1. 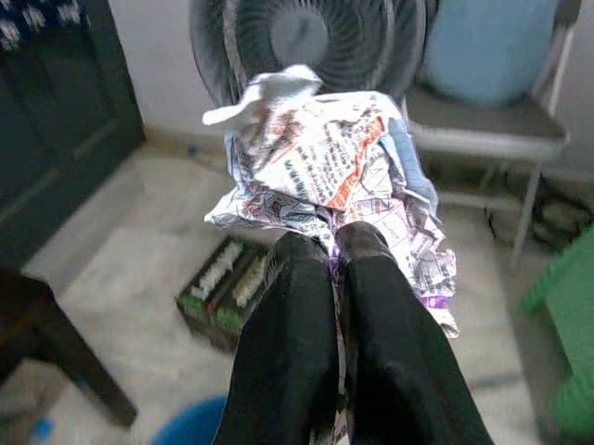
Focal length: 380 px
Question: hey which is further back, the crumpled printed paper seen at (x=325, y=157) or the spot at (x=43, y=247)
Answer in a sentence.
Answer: The spot at (x=43, y=247) is the more distant one.

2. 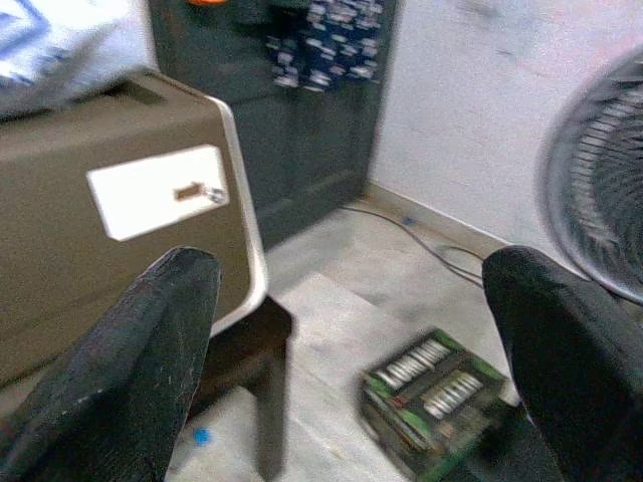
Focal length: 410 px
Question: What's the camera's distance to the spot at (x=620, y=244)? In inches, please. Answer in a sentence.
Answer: The depth is 16.8 in.

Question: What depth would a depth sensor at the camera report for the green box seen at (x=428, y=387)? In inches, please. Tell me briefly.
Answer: Somewhere near 30.1 in.

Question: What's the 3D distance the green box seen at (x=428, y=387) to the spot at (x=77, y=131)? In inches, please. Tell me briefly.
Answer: approx 27.9 in

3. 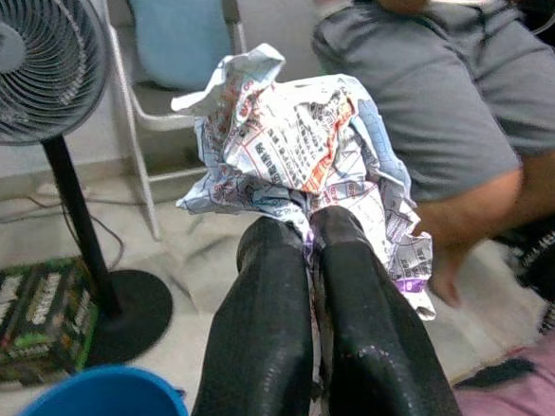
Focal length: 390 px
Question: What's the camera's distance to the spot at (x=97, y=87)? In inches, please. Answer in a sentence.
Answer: It's 21.1 in away.

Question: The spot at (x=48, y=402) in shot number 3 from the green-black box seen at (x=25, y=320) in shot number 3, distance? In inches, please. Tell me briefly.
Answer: 10.3 in or so.

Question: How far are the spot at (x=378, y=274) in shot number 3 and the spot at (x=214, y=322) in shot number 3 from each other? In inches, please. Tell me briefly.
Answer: Somewhere around 1.2 in.

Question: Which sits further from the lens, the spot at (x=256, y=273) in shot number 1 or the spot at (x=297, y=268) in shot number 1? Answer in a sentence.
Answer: The spot at (x=256, y=273) in shot number 1 is deeper.

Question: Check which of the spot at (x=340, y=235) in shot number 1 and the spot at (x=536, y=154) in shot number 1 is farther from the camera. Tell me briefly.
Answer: the spot at (x=536, y=154) in shot number 1

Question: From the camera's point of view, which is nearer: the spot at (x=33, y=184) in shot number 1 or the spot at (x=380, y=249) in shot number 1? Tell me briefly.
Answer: The spot at (x=380, y=249) in shot number 1, it seems.

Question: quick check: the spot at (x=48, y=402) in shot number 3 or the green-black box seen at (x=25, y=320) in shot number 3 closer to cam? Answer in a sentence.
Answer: Pretty sure it's the spot at (x=48, y=402) in shot number 3.

